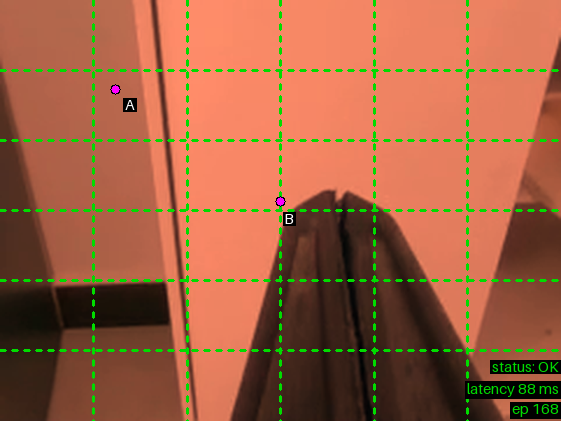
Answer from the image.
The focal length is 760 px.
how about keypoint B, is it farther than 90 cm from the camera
no
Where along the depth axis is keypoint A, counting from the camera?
The depth of keypoint A is 78.9 cm.
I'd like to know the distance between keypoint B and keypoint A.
A straight line from keypoint B to keypoint A would be 31.8 cm long.
